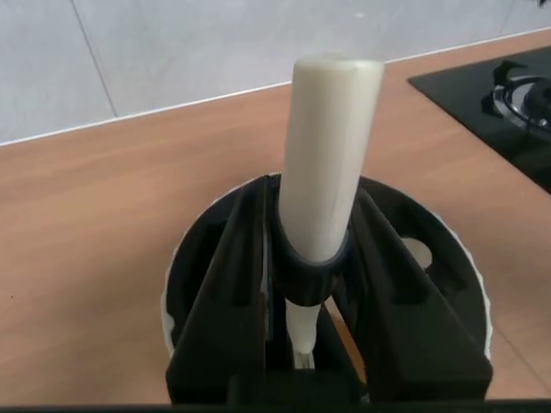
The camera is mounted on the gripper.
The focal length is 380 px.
what's the real distance the point at (9, 208) to the point at (121, 320)
9 in.
Which is nearer to the camera, would you say: the point at (121, 320) or the point at (108, 233)?
The point at (121, 320).
The point at (9, 208) is how far from the camera?
18 in.
Relative to the camera, is the point at (7, 270) nearer than the point at (94, 149)? Write 1 for yes and 0 for no.
1
